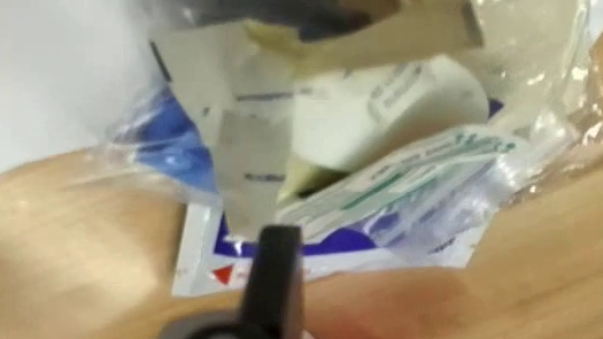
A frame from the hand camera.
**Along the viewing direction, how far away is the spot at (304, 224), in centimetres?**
22.1 centimeters

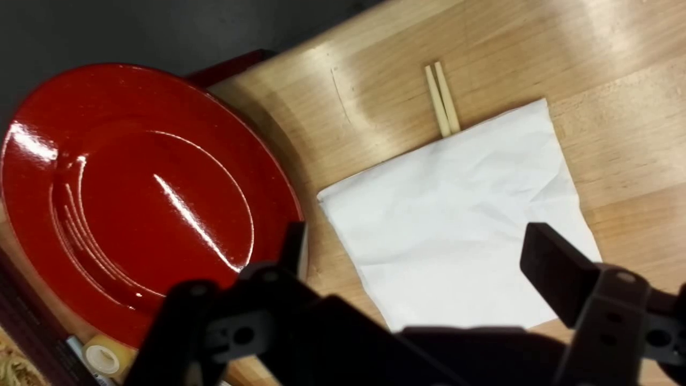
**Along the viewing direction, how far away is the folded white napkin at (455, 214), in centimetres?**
28.2 centimeters

